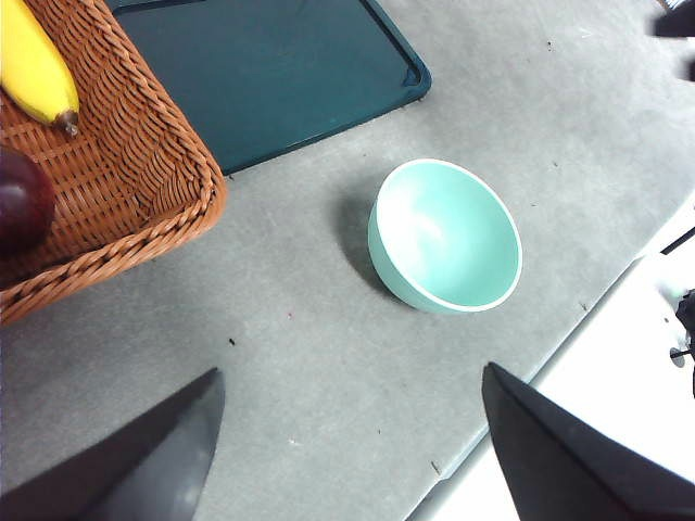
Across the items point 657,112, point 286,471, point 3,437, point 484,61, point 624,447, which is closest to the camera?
point 624,447

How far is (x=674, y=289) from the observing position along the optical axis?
0.519 meters

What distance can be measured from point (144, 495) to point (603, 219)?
0.535 metres

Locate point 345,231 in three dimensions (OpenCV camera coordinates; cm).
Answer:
(-0.8, -2.3, 38.3)

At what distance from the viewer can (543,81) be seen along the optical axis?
0.584m

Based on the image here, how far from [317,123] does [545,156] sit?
0.262 meters

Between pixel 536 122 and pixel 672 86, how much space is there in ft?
1.099

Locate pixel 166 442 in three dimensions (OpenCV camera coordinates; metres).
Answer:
(-0.035, 0.033, 0.091)

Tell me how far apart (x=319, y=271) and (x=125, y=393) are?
0.147m

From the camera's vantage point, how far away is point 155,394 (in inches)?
11.13

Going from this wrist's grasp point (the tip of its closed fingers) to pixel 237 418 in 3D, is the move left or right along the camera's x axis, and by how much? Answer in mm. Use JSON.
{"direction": "left", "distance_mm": 72}

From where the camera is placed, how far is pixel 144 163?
302 millimetres

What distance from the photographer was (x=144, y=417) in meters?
0.095

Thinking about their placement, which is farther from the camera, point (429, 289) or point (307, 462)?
point (429, 289)

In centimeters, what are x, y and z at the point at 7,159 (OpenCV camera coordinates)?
(-16.7, -4.9, 23.7)

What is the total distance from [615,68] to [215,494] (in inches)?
27.59

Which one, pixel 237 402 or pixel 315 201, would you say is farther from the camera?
pixel 315 201

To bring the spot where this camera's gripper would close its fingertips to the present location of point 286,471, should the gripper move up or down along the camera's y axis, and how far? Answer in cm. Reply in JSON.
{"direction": "down", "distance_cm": 9.6}

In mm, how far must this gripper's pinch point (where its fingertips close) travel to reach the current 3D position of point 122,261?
170

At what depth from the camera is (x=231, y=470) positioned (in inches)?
11.15

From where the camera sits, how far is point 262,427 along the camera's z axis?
299 millimetres

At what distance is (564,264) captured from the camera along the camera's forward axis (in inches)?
18.50

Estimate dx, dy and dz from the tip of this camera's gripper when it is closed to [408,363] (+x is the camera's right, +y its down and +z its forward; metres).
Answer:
(0.038, 0.045, 0.236)

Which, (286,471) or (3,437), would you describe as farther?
(286,471)

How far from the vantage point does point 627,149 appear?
599mm

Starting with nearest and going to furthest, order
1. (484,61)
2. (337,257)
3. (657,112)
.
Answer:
1. (337,257)
2. (484,61)
3. (657,112)

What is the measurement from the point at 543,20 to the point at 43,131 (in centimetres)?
59.8
